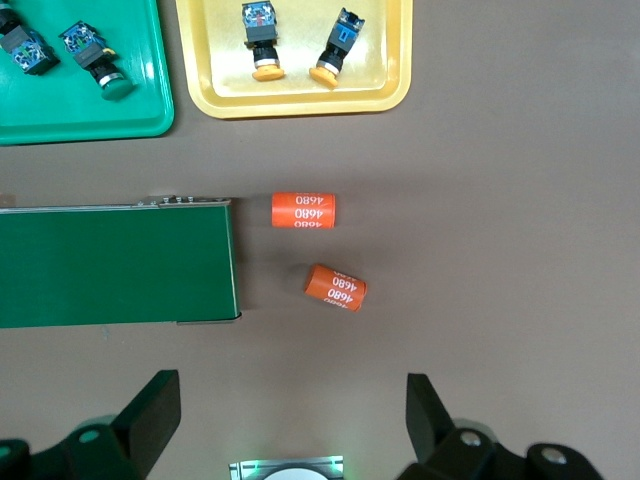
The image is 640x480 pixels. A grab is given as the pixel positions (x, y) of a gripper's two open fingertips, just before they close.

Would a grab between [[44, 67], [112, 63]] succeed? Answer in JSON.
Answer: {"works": false, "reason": "blocked"}

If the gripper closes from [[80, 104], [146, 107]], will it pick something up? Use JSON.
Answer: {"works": false, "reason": "slips"}

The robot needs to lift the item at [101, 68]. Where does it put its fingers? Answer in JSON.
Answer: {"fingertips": [[83, 75], [123, 49]]}

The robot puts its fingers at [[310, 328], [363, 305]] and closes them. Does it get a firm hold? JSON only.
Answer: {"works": false, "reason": "slips"}

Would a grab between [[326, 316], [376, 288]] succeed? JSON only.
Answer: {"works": false, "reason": "slips"}

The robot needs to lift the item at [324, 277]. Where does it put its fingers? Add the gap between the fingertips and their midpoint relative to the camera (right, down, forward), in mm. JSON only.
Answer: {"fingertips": [[314, 303], [341, 256]], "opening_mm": 82, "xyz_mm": [8, 56, 556]}

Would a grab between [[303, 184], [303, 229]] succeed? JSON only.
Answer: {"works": true}

